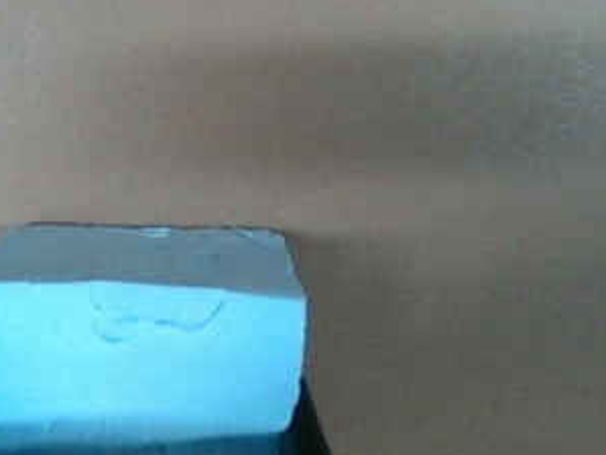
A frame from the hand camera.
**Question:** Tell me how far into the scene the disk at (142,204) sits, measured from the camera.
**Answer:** No disk in view, so I can't say.

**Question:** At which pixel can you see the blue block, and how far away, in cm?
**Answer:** (125,354), 13.5 centimeters

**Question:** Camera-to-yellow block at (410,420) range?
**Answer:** I can't find the yellow block in this picture.

